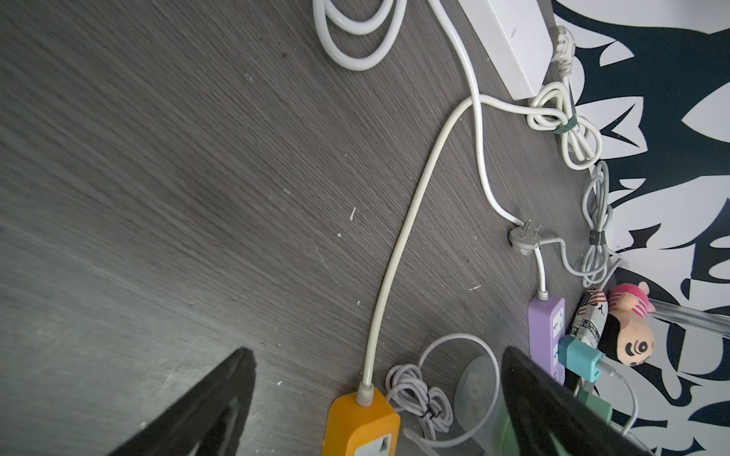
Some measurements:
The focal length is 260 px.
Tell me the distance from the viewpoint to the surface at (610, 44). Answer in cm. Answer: approx. 35.1 centimetres
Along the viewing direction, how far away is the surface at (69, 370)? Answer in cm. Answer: approx. 11.3 centimetres
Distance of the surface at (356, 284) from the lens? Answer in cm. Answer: approx. 19.8 centimetres
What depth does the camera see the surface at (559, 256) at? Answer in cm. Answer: approx. 42.9 centimetres
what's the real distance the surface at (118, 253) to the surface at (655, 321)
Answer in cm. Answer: approx. 113.6 centimetres
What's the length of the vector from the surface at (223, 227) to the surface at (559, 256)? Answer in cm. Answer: approx. 49.3 centimetres
